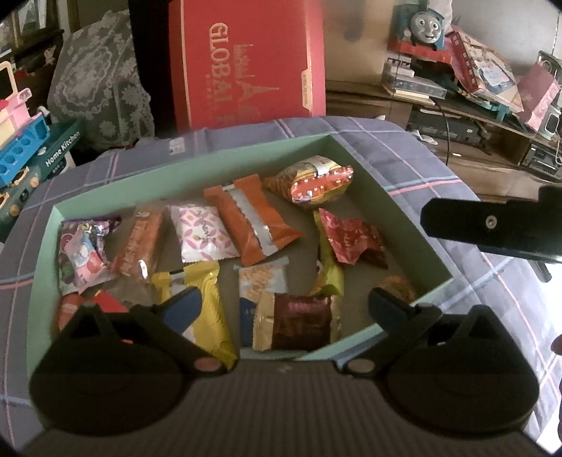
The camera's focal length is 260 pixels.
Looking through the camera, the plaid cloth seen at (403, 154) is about 16 inches away.
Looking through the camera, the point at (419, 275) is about 9 inches away.
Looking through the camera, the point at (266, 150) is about 12 inches away.
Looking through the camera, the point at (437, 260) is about 8 inches away.
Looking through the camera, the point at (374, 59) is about 23 inches away.
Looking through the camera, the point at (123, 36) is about 23 inches away.
